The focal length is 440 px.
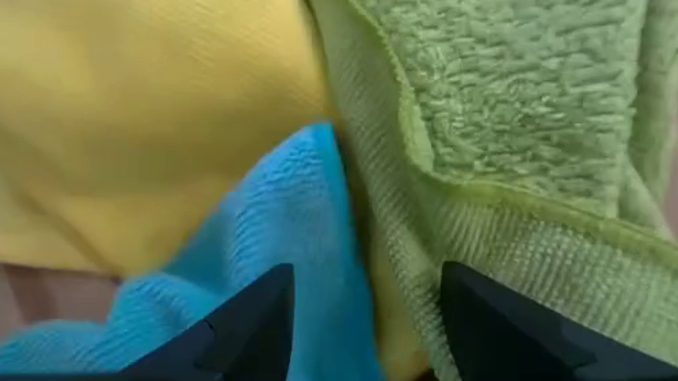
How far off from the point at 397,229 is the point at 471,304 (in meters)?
0.029

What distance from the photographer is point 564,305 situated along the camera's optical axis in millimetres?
98

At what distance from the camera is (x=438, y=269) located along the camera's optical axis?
0.349 feet

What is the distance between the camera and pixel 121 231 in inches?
6.04

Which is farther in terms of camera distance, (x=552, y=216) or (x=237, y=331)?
(x=552, y=216)

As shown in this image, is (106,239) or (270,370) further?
(106,239)

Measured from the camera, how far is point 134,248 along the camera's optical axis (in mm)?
153

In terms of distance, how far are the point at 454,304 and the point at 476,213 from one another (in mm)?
23

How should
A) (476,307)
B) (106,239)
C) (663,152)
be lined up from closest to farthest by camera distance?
(476,307), (663,152), (106,239)

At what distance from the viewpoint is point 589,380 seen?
0.181ft

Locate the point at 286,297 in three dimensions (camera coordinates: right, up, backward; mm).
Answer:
(-11, -22, -90)

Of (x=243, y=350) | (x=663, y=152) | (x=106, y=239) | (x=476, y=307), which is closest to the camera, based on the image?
(x=243, y=350)

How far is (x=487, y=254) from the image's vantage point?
10.3 centimetres

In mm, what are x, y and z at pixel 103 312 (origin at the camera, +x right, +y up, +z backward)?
(-90, -47, -164)

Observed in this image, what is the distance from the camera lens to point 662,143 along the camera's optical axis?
11.4cm

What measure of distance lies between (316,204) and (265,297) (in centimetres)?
3.7

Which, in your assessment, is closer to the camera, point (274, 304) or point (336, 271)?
point (274, 304)

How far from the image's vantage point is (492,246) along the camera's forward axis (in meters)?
0.103

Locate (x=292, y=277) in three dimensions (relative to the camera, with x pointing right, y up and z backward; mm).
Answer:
(-10, -19, -97)

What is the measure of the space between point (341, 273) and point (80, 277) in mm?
115

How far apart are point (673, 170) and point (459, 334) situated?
8.5 cm

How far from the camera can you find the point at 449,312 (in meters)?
0.098
